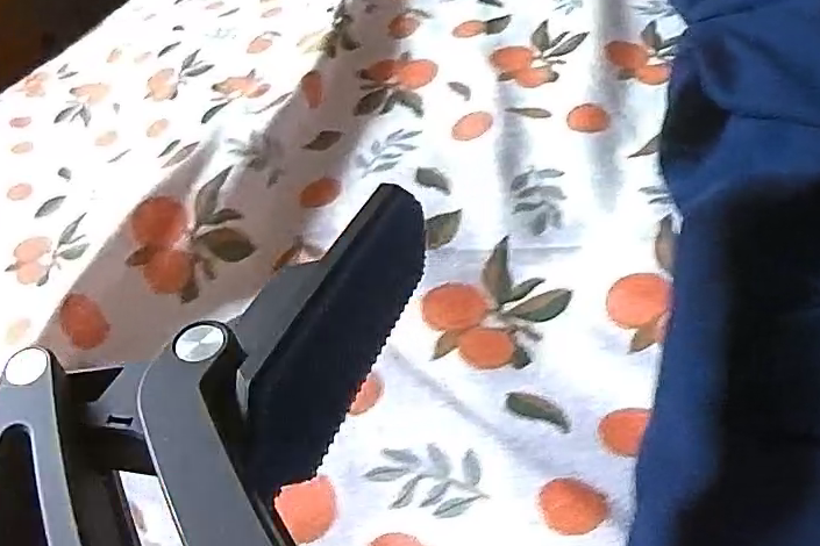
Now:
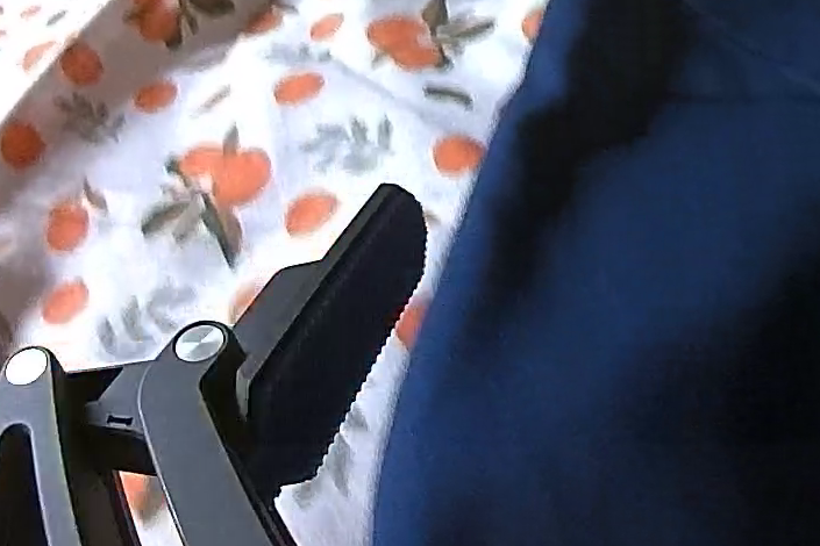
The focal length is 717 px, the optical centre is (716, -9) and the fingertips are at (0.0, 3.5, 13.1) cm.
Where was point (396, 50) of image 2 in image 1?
[458, 335]
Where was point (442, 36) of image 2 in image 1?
[511, 317]
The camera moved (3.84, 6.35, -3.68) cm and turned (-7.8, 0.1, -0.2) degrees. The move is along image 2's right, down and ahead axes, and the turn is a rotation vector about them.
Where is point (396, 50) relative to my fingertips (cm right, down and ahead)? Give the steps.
In image 1: (458, 335)
Lens distortion: too large to triangulate
Depth by eye: about 26.2 cm
Right of the camera: about -12.6 cm
Down from the camera: about 2.3 cm
From the fingertips = (right, down, depth) - fingertips = (-12.6, 2.3, 26.2) - (0.0, 3.5, 13.1) = (-12.6, -1.2, 13.1) cm
If I closed now, would that point be between the fingertips? no
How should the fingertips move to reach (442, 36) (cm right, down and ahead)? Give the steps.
In image 1: (511, 317)
Lens distortion: too large to triangulate
Depth by eye: about 27.2 cm
Right of the camera: about -11.0 cm
Down from the camera: about 1.8 cm
From the fingertips = (right, down, depth) - fingertips = (-11.0, 1.8, 27.2) - (0.0, 3.5, 13.1) = (-11.0, -1.7, 14.1) cm
If I closed now, would that point be between the fingertips? no
